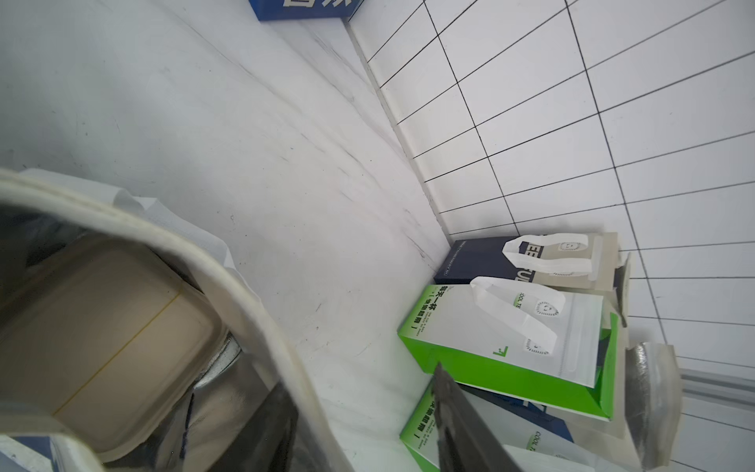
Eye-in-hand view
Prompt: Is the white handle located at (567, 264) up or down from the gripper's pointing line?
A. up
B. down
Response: B. down

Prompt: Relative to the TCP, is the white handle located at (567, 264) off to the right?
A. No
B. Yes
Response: B. Yes

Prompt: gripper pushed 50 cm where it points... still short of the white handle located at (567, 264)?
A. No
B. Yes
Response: A. No

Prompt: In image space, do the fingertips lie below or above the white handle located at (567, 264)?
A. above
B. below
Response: B. below

